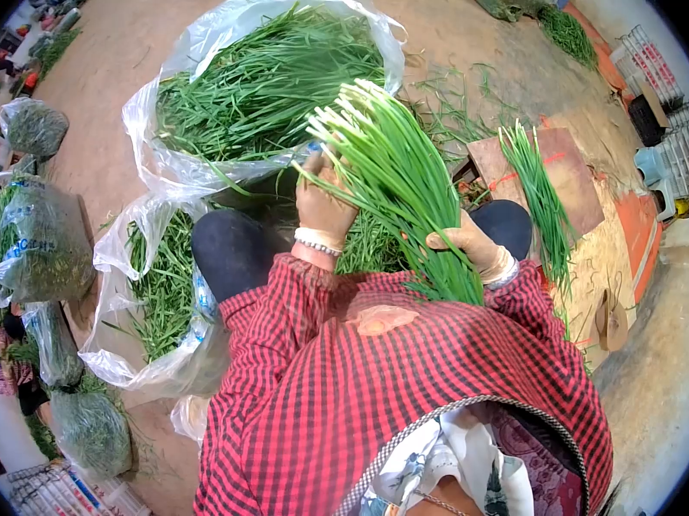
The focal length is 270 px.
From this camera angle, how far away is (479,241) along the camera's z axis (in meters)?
0.293

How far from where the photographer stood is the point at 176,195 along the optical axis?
1.390 ft

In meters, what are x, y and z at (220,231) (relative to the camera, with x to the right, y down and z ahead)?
(-0.201, -0.043, 0.393)

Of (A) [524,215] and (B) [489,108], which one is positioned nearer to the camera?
(A) [524,215]

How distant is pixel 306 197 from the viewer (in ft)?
1.107

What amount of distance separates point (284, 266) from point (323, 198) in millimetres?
103

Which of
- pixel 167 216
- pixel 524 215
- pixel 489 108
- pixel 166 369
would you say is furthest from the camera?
pixel 489 108

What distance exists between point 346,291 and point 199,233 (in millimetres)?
269

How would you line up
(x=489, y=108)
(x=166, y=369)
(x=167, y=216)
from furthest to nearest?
(x=489, y=108)
(x=167, y=216)
(x=166, y=369)

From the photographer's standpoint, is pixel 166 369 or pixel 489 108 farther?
pixel 489 108

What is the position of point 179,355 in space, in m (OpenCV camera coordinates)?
(-0.379, 0.226, 0.491)

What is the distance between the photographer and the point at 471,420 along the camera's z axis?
0.554ft

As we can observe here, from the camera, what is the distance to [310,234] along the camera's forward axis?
0.344m

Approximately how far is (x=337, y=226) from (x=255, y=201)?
51.6cm

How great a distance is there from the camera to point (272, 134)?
444 millimetres

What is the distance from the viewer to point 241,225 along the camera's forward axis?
0.428 m

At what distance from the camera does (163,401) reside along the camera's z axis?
2.684 ft

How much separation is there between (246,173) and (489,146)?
0.545 metres

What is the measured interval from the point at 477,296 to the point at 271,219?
642 mm

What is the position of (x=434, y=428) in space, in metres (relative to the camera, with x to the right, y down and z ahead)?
(0.073, 0.134, 0.169)

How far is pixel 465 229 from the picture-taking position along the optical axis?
29.6 cm

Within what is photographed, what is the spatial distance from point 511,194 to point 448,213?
358 mm
